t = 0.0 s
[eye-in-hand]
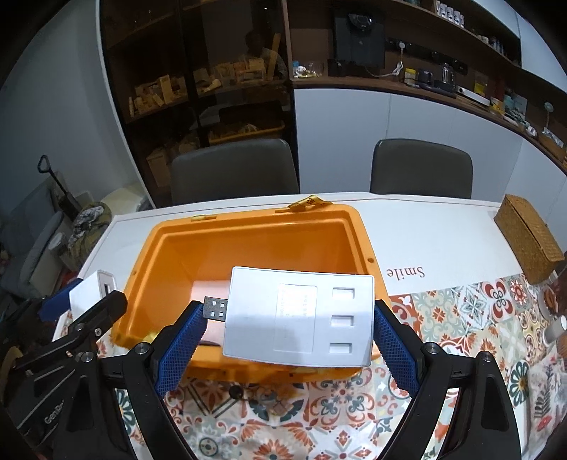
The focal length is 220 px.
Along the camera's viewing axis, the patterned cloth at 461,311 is 12 inches out.
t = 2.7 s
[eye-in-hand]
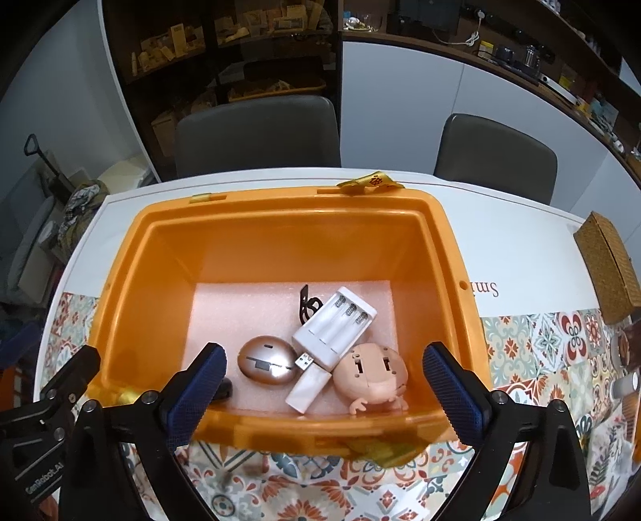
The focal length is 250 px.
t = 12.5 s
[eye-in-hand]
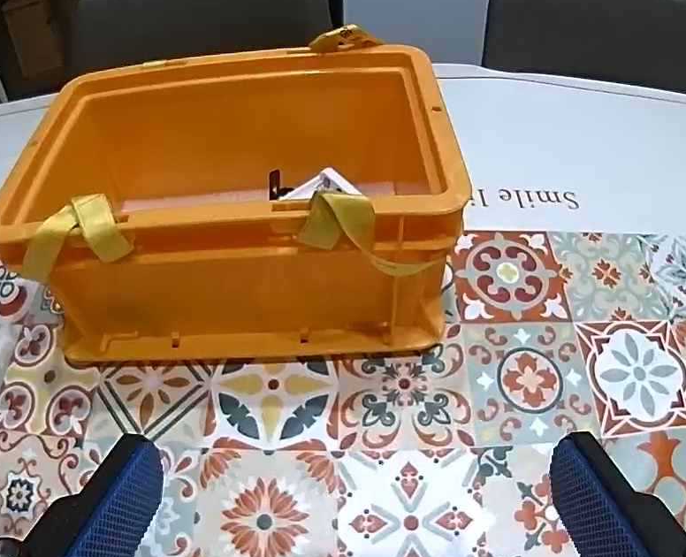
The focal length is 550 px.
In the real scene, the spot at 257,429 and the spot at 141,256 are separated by 6 inches, point to point.
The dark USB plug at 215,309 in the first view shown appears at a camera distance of 4 inches.
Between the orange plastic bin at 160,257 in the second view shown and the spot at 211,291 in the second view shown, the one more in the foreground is the orange plastic bin at 160,257 in the second view shown.
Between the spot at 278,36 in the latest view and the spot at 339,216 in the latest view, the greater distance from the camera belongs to the spot at 278,36 in the latest view.
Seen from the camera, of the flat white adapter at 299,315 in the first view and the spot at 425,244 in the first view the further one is the spot at 425,244 in the first view.
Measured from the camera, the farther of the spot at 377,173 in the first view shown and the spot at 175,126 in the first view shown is the spot at 175,126 in the first view shown.
